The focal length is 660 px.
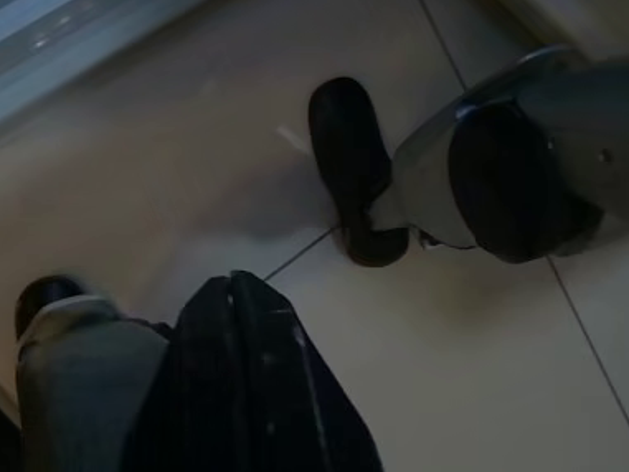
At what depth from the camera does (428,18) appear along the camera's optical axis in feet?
2.12

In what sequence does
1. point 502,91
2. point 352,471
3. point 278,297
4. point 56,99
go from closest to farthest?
point 352,471 < point 278,297 < point 502,91 < point 56,99

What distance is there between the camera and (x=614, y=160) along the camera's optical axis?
0.26 m

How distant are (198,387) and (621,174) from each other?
22.9 cm

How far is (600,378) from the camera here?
0.80 metres

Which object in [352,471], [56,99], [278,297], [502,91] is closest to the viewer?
[352,471]

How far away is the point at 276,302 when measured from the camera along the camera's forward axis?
0.294 ft

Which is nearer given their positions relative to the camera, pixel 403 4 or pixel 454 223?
pixel 454 223

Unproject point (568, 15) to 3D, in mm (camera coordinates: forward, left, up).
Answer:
(657, -241, 211)

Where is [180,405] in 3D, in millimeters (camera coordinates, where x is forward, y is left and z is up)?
(73, 15, -19)

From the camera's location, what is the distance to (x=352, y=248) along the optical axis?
0.66 m

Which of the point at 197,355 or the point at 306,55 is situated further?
the point at 306,55

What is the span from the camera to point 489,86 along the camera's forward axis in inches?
14.39

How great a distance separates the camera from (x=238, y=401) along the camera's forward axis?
0.236ft

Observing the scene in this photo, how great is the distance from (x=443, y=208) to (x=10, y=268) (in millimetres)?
372

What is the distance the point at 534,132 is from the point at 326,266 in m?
0.38

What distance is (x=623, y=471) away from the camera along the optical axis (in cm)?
85.1

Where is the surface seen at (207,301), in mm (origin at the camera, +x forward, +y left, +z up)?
(94, 15, -9)

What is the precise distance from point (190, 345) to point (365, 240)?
57.1 centimetres

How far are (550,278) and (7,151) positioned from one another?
0.57m

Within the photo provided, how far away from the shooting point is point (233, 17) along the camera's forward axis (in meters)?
0.59

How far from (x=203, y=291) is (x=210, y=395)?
0.096ft

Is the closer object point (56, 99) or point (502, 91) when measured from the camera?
point (502, 91)
